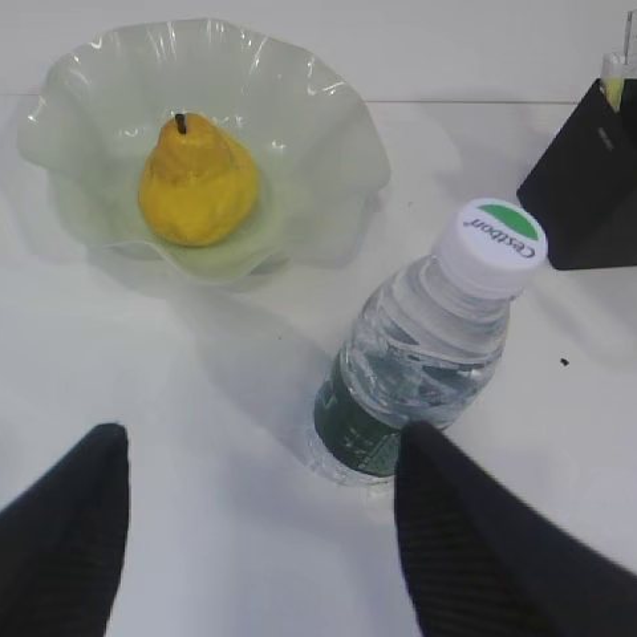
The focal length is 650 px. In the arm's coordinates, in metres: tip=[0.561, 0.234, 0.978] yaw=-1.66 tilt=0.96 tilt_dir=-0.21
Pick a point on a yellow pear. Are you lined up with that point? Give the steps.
Yellow pear: at (199, 185)
Where the gripper would land if lowered straight down: (174, 633)
Error right in the image ≈ -0.007 m, after correcting for the viewing angle (in raw pixels, the point is right of the landing spot)
Error up in the image ≈ 0.215 m
Image right, in the arm's axes = (cos(yaw), sin(yaw)) = (cos(-1.66), sin(-1.66)) = (-0.089, -0.996)
Image up, in the arm's axes = (-sin(yaw), cos(yaw)) = (0.996, -0.089)
Move = error right × image right + error up × image up = -0.007 × (-0.089, -0.996) + 0.215 × (0.996, -0.089) = (0.215, -0.012) m
Goal = tip + move = (0.561, 0.234) + (0.215, -0.012) = (0.776, 0.222) m
Length of the move = √(0.215² + (-0.012)²) = 0.215 m
Lined up (within 0.02 m)? 0.215 ≥ 0.02, so no
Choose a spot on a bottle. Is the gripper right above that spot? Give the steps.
Bottle: at (420, 354)
Where the gripper would land if lowered straight down: (174, 633)
Error right in the image ≈ 0.076 m
Error up in the image ≈ 0.082 m
Image right, in the arm's axes = (cos(yaw), sin(yaw)) = (cos(-1.66), sin(-1.66)) = (-0.089, -0.996)
Image up, in the arm's axes = (-sin(yaw), cos(yaw)) = (0.996, -0.089)
Move = error right × image right + error up × image up = 0.076 × (-0.089, -0.996) + 0.082 × (0.996, -0.089) = (0.075, -0.083) m
Goal = tip + move = (0.561, 0.234) + (0.075, -0.083) = (0.636, 0.151) m
Length of the move = √(0.075² + (-0.083)²) = 0.112 m
Lined up (within 0.02 m)? 0.112 ≥ 0.02, so no
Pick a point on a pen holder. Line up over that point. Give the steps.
Pen holder: at (600, 199)
Where the gripper would land if lowered straight down: (174, 633)
Error right in the image ≈ 0.235 m
Error up in the image ≈ 0.237 m
Image right, in the arm's axes = (cos(yaw), sin(yaw)) = (cos(-1.66), sin(-1.66)) = (-0.089, -0.996)
Image up, in the arm's axes = (-sin(yaw), cos(yaw)) = (0.996, -0.089)
Move = error right × image right + error up × image up = 0.235 × (-0.089, -0.996) + 0.237 × (0.996, -0.089) = (0.215, -0.255) m
Goal = tip + move = (0.561, 0.234) + (0.215, -0.255) = (0.776, -0.021) m
Length of the move = √(0.215² + (-0.255)²) = 0.334 m
Already lined up (within 0.02 m)? 0.334 ≥ 0.02, so no
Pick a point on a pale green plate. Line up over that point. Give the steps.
Pale green plate: at (108, 98)
Where the gripper would land if lowered straight down: (174, 633)
Error right in the image ≈ -0.070 m
Error up in the image ≈ 0.309 m
Image right, in the arm's axes = (cos(yaw), sin(yaw)) = (cos(-1.66), sin(-1.66)) = (-0.089, -0.996)
Image up, in the arm's axes = (-sin(yaw), cos(yaw)) = (0.996, -0.089)
Move = error right × image right + error up × image up = -0.070 × (-0.089, -0.996) + 0.309 × (0.996, -0.089) = (0.314, 0.042) m
Goal = tip + move = (0.561, 0.234) + (0.314, 0.042) = (0.875, 0.276) m
Length of the move = √(0.314² + 0.042²) = 0.317 m
Already lined up (within 0.02 m)? 0.317 ≥ 0.02, so no
